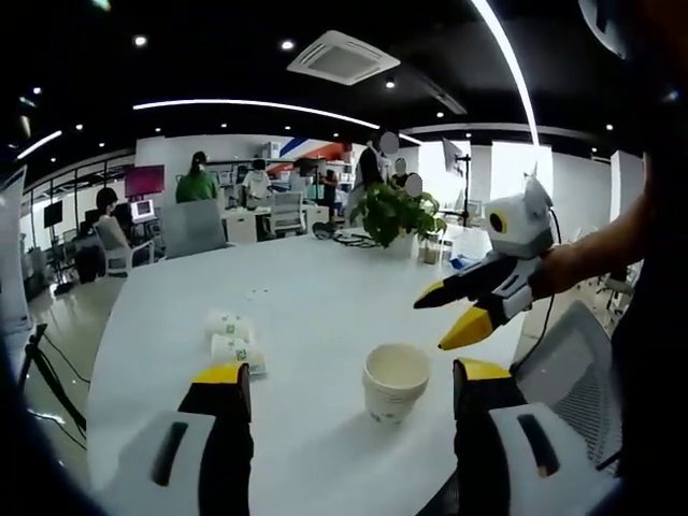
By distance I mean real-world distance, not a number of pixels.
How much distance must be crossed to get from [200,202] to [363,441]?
1.643 m

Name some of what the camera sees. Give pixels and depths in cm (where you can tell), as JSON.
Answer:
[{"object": "potted plant", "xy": [396, 215], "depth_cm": 82.0}, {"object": "upright paper cup", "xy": [395, 382]}]

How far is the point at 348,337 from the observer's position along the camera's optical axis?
0.431 m

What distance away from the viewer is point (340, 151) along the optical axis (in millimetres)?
6473

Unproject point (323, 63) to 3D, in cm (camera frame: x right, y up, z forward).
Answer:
(-30.0, 217.7, 186.1)

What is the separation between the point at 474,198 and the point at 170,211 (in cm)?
610.0

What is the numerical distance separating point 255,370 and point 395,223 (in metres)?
0.718

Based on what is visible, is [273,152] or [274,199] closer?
[274,199]

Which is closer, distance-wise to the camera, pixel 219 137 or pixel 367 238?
pixel 367 238

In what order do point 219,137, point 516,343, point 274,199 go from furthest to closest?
1. point 219,137
2. point 274,199
3. point 516,343

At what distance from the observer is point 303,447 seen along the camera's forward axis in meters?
0.199

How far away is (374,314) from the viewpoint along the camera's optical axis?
1.695ft

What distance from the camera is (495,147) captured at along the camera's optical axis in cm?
446.0

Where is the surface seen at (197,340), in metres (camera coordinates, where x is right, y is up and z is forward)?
(-0.315, -0.172, 0.369)

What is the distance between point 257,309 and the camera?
1.684ft

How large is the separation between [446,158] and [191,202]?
2.186m

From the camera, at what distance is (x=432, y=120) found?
4.541m

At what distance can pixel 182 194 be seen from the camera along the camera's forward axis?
1.824 metres
